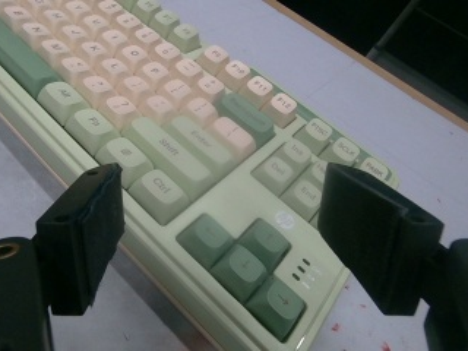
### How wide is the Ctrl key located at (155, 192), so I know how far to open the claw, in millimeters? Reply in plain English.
Close to 23mm.

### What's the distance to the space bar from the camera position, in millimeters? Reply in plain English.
165mm from the camera.

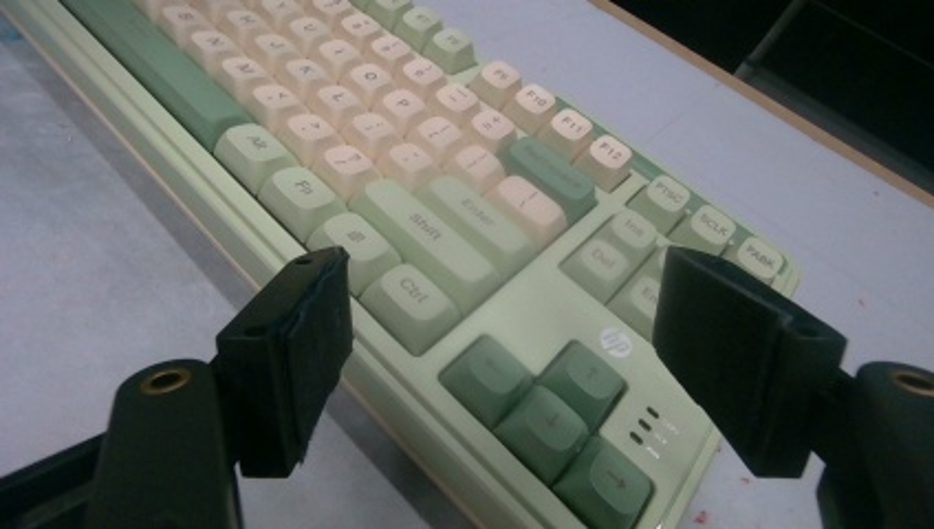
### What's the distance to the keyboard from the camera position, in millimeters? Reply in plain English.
162mm from the camera.

